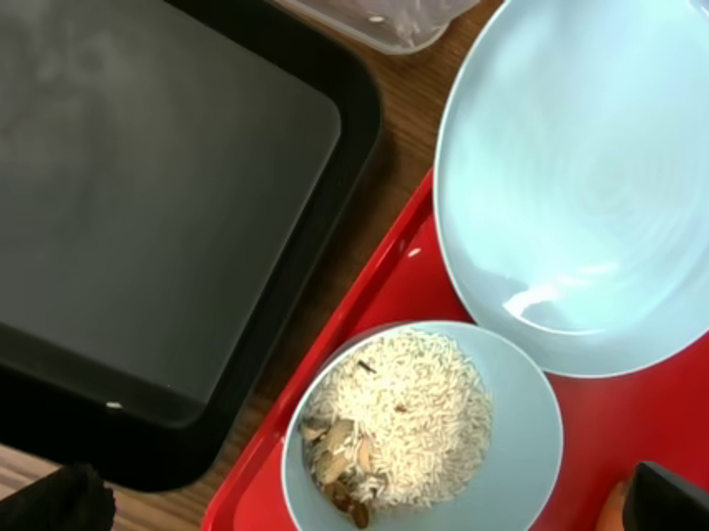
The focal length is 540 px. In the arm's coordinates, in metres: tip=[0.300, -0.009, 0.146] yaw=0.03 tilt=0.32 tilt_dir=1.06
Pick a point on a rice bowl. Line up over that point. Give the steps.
Rice bowl: pixel (515, 495)
Going straight down, the gripper lands at: (305, 311)
Error right in the image ≈ 0.094 m
Error up in the image ≈ -0.082 m
Image right, in the arm's axes = (cos(yaw), sin(yaw)) = (cos(0.03), sin(0.03)) = (1.000, 0.030)
Image up, in the arm's axes = (-sin(yaw), cos(yaw)) = (-0.030, 1.000)
Move = error right × image right + error up × image up = 0.094 × (1.000, 0.030) + (-0.082) × (-0.030, 1.000) = (0.096, -0.079) m
New position = tip + move = (0.300, -0.009) + (0.096, -0.079) = (0.396, -0.088) m
Length of the move = √(0.096² + (-0.079)²) = 0.124 m
Lined up before moving (within 0.02 m)? 0.124 ≥ 0.02, so no
